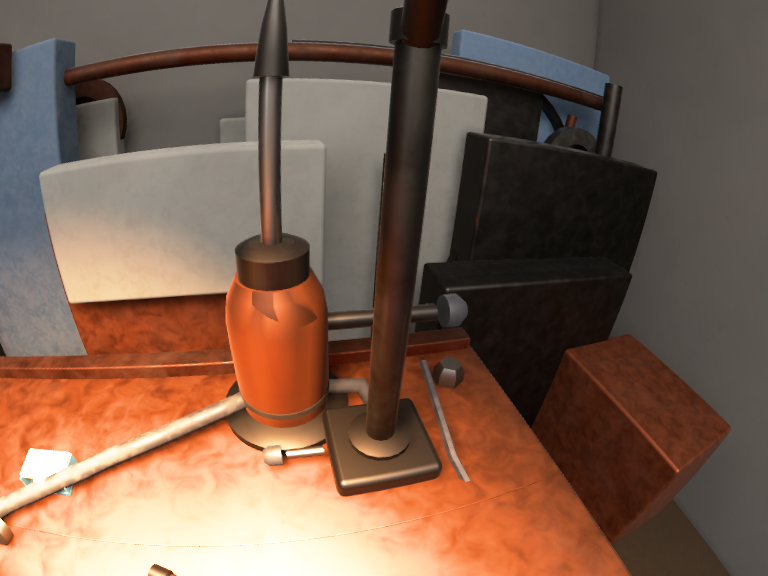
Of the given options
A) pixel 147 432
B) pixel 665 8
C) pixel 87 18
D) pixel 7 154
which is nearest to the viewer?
pixel 147 432

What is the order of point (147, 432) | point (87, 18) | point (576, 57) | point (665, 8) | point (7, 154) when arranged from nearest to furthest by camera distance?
point (147, 432), point (7, 154), point (87, 18), point (665, 8), point (576, 57)

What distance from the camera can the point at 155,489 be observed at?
54.3cm

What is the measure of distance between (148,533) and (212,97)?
161.3 cm

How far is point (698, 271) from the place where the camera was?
132.5cm

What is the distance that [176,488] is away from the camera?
0.557m

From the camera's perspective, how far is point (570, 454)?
1.417 m

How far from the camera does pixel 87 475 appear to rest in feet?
1.594

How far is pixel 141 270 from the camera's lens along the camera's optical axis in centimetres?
97.3

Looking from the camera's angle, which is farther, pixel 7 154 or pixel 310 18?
pixel 310 18

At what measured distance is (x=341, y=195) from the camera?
1.332 meters

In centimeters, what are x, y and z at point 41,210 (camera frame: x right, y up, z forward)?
(-126.3, 28.6, 94.8)

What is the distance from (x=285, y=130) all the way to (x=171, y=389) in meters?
0.887

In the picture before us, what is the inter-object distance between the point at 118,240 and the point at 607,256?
78.59 inches

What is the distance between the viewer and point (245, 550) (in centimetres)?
48.0

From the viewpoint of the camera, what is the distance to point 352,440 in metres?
0.651

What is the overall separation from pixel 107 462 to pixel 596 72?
2.428m

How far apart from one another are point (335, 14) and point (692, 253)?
1989mm

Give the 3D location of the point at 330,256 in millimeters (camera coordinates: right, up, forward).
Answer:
(-208, 122, 1437)

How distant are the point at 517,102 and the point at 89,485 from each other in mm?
1926

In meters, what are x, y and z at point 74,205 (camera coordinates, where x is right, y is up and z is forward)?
(-0.906, 0.241, 0.813)

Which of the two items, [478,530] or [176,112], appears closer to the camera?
[478,530]
